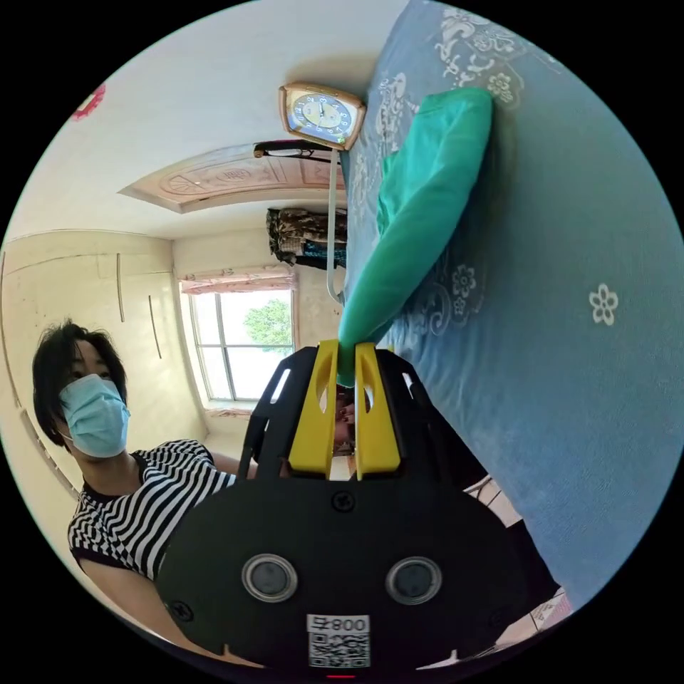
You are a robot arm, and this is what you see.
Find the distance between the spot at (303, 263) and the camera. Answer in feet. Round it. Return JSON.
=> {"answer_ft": 9}
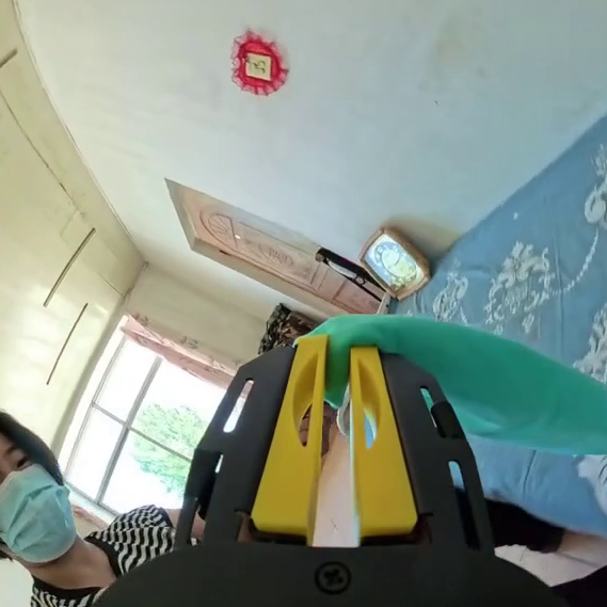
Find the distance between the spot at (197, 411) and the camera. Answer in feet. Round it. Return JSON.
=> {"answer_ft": 12}
